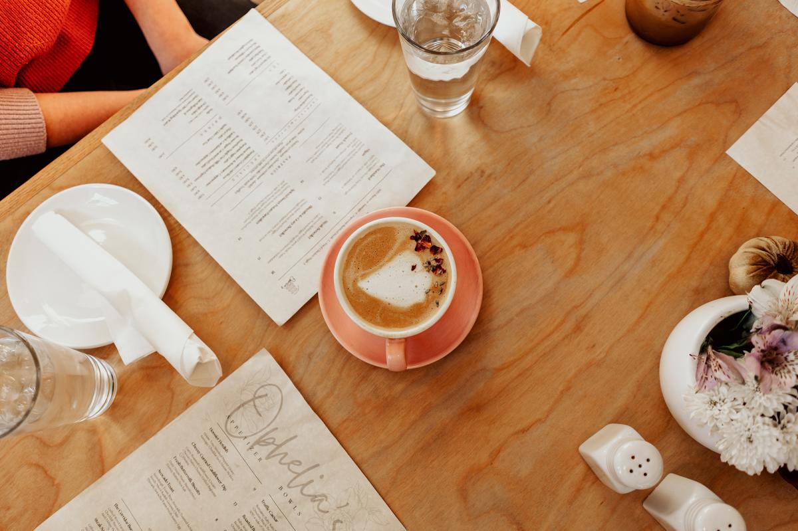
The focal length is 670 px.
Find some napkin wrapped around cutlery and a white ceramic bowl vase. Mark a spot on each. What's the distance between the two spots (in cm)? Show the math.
Napkin wrapped around cutlery: pixel (130, 304), depth ≈ 65.4 cm
White ceramic bowl vase: pixel (686, 363), depth ≈ 59.2 cm
Difference in the image plane ≈ 52.1 cm
Depth difference = 65.4 − 59.2 = 6.2 cm
Total distance = √(difference in the image plane² + depth difference²) = √(52.1² + 6.2²) = 52.5 cm
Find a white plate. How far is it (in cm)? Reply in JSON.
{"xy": [61, 286], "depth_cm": 68.7}
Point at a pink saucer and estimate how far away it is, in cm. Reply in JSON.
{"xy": [428, 337], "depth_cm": 66.2}
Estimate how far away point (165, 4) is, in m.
0.907
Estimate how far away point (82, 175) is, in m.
0.721
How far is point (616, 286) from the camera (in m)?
0.682
